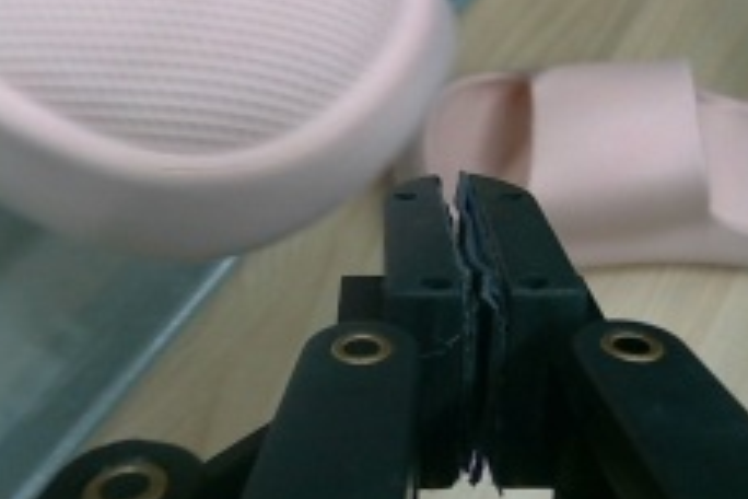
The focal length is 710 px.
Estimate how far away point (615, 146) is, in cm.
31.0
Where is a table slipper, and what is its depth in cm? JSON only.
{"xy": [677, 175], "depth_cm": 30.5}
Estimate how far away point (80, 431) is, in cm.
29.4
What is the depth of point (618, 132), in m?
0.31
